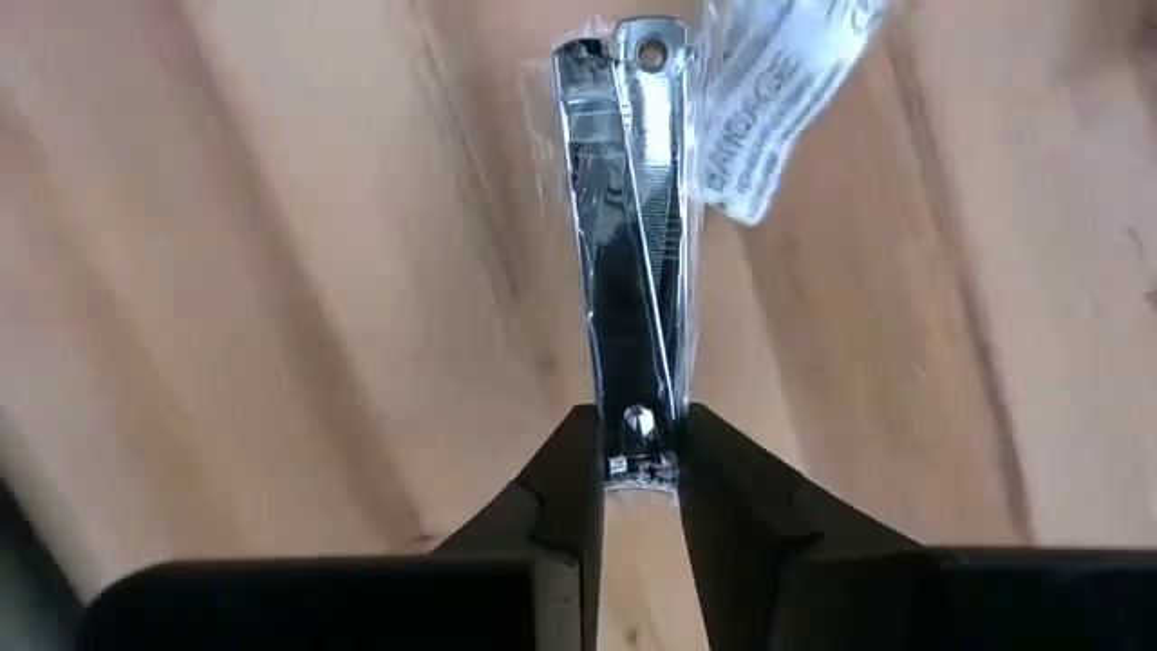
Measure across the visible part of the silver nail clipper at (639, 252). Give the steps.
Actual span ~ 1.8 cm
Edges: (579, 252), (687, 252)
Span in pixels = 687 - 579 = 108 px
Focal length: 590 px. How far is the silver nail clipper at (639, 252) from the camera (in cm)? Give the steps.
Distance = focal length * actual span / span in pixels = 590 * 1.8 / 108 = 9.8 cm
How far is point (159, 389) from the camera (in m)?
0.138
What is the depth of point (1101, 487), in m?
0.124
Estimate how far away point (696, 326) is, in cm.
12.2
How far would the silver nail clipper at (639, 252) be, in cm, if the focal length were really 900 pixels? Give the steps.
Distance = focal length * actual span / span in pixels = 900 * 1.8 / 108 = 15.0 cm
